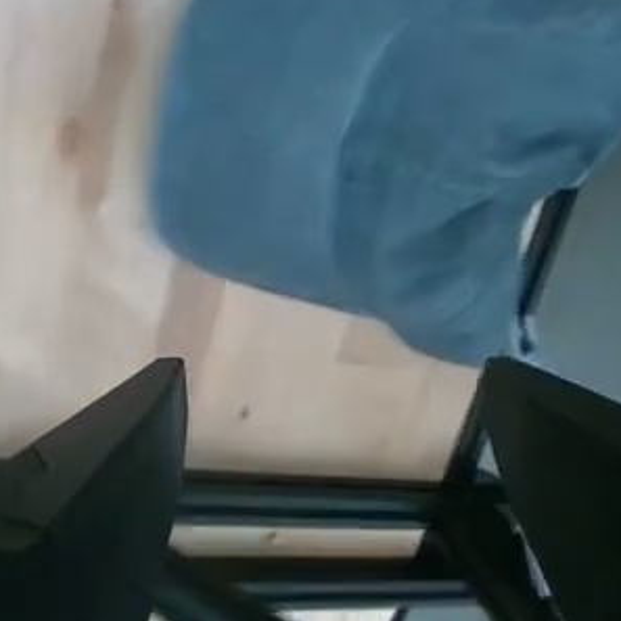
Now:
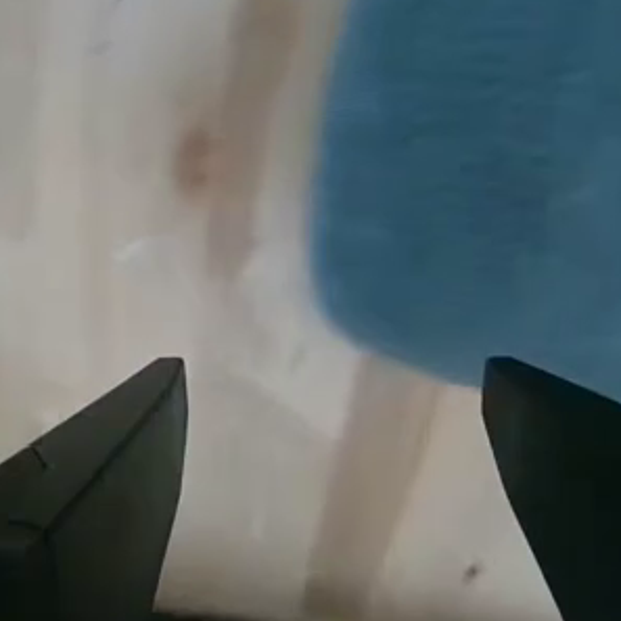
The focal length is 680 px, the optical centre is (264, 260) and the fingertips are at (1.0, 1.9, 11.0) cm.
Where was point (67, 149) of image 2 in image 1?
out of view
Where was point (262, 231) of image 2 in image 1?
[112, 183]
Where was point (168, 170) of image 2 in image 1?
[53, 144]
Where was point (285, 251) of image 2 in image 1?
[127, 196]
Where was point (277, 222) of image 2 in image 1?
[121, 177]
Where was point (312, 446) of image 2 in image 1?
[143, 326]
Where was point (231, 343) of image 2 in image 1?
[90, 257]
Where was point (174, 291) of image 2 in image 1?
[54, 222]
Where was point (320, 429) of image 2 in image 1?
[149, 313]
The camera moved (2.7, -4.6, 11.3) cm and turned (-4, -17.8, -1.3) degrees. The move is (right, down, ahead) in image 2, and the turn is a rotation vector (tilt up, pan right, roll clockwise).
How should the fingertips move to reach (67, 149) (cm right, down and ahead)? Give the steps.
Match in image 1: out of view, so can't triangulate
Depth by eye ~ 16.7 cm
Right of the camera = (x - centre x) * depth / focal length = (67 - 264) * 16.7 / 680 = -4.8 cm
Down from the camera = (y - centre y) * depth / focal length = (149 - 260) * 16.7 / 680 = -2.7 cm
From the fingertips = (right, down, depth) - fingertips = (-4.8, -2.7, 16.7) - (1.0, 1.9, 11.0) = (-5.8, -4.6, 5.7) cm
Between the fingers? no
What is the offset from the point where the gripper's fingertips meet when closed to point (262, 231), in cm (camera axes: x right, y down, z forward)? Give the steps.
Match in image 1: (112, 183)
Lens distortion: small
Corrected for the turn = (112, 183) rotated by (4, 17.8, 1.3) degrees = (328, 135)
Parallax in y = 135 - 231 = -96 px
Pixels from centre = 135 - 260 = -125 px
Depth = (focal length * move down - pixels from centre * move ahead) / parallax = (680 * (-4.6) - (-125) * 11.3) / (-96) = (-3128 - (-1412.5)) / (-96) = -1715.5 / (-96) = 17.9 cm
Right of the camera = (x - centre x) * depth / focal length = (262 - 264) * 17.9 / 680 = -0.1 cm
Down from the camera = (y - centre y) * depth / focal length = (231 - 260) * 17.9 / 680 = -0.8 cm
From the fingertips = (right, down, depth) - fingertips = (-0.1, -0.8, 17.9) - (1.0, 1.9, 11.0) = (-1.1, -2.7, 6.9) cm
Between the fingers? no
